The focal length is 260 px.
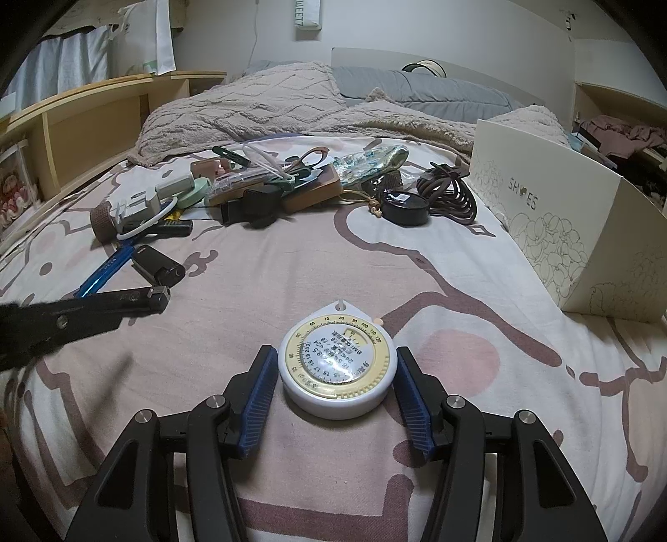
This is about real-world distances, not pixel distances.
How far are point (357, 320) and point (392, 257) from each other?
0.257 ft

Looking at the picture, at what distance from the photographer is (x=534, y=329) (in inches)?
4.87

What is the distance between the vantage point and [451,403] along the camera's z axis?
7.1 cm

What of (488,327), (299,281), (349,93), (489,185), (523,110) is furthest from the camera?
(349,93)

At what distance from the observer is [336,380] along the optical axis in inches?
3.72

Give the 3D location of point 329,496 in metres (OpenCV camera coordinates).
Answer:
(-0.002, 0.073, 0.068)

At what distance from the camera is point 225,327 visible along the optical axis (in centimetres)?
12.8

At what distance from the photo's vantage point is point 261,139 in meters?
0.514

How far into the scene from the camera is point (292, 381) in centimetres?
9.4

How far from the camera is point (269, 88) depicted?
23.21 inches

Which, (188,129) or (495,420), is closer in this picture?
(495,420)

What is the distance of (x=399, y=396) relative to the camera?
0.312ft

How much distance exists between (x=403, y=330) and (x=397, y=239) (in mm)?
97

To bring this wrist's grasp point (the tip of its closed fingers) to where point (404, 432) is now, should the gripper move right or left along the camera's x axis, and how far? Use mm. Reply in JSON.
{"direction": "right", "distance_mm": 26}

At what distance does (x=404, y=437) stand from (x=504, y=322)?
0.309 ft

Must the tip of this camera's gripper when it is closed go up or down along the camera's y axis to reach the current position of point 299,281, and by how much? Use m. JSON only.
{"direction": "up", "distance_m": 0.040}

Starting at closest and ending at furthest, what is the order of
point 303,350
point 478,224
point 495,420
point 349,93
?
point 495,420 → point 303,350 → point 478,224 → point 349,93

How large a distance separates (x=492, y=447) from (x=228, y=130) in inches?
28.27

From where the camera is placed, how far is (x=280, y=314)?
0.137 meters

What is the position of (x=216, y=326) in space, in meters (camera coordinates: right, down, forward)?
(-0.065, 0.021, 0.128)

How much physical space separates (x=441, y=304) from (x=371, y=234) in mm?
91

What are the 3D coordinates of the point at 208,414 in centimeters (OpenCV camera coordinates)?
(-3.9, 3.9, 6.5)

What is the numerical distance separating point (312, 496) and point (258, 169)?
265 mm

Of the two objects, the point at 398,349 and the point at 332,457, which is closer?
the point at 332,457

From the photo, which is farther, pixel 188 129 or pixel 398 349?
pixel 188 129

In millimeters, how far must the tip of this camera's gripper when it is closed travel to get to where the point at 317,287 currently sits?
47

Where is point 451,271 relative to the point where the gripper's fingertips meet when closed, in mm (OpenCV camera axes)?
(80, -48, 40)
